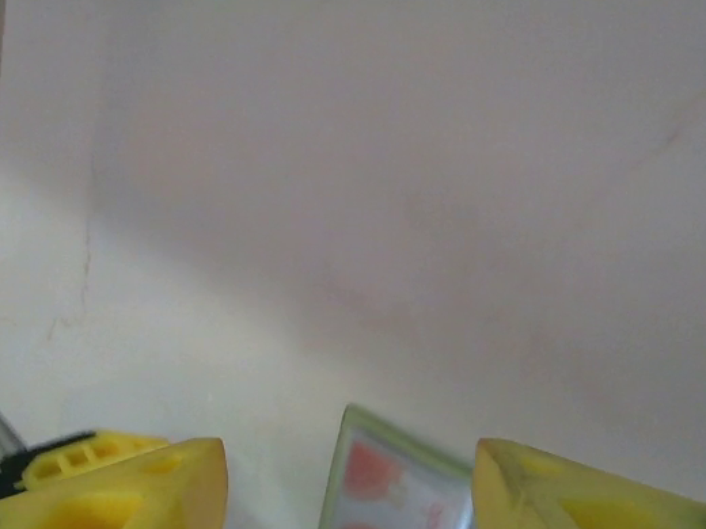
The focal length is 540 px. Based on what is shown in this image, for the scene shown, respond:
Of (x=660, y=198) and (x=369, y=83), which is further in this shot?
(x=369, y=83)

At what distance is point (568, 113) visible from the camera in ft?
0.62

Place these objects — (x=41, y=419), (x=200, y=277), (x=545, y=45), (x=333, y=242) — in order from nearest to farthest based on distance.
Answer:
(x=545, y=45), (x=333, y=242), (x=200, y=277), (x=41, y=419)

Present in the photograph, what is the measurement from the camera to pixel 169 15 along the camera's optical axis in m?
0.33

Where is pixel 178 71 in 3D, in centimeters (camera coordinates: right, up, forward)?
(-10.7, 11.8, 32.4)

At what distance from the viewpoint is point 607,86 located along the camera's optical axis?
0.18m

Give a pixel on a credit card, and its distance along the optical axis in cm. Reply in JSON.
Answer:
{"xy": [393, 524], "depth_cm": 22.5}

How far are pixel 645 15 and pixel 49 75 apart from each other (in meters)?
0.43

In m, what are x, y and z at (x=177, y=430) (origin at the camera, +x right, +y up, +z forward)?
(-0.113, -0.106, 0.337)

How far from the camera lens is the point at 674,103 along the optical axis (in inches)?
6.73

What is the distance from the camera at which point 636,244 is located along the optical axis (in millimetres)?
178

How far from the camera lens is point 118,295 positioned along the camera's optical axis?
1.224 feet

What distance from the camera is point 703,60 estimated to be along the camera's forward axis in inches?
6.52

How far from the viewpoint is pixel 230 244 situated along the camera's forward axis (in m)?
0.30

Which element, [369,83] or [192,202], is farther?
[192,202]

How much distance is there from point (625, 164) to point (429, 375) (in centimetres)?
11.0

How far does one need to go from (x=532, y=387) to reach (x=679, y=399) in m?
0.05
